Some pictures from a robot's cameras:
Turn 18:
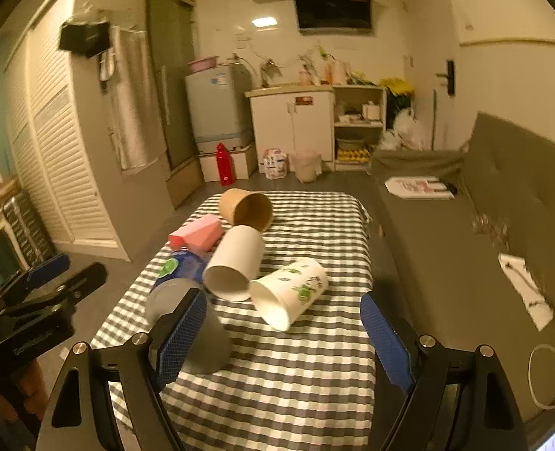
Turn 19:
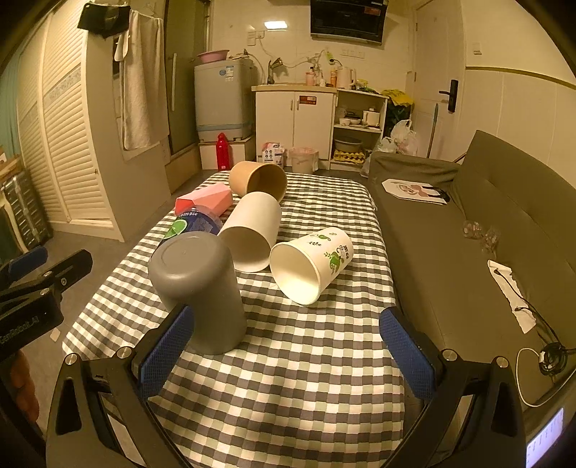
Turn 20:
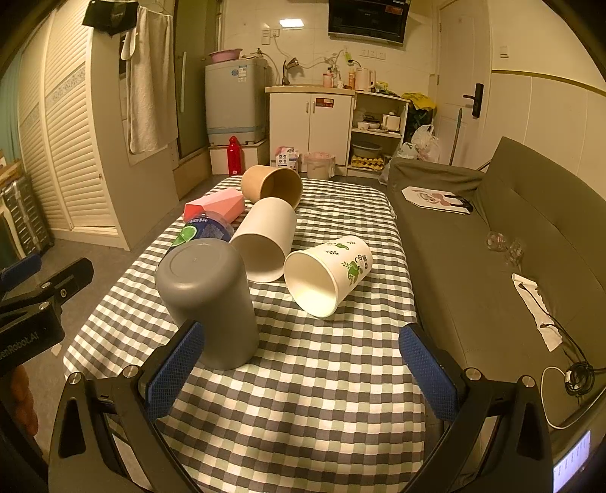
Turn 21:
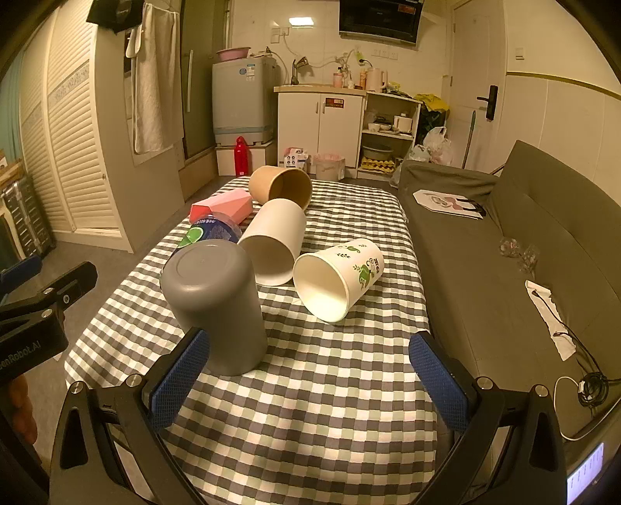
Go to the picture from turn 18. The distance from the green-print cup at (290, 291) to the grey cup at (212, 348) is 10 cm.
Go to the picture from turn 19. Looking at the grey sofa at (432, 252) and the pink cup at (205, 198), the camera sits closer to the pink cup.
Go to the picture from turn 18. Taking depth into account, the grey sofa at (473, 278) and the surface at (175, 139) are 212 cm apart.
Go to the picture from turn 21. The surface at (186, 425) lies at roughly 14 cm from the camera.
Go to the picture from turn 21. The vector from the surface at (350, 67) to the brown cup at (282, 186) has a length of 216 cm.
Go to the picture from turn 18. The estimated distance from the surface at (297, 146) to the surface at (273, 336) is 195 cm.
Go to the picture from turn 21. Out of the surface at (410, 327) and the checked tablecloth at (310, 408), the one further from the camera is the surface at (410, 327).
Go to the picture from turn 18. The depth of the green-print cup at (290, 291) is 25 cm.
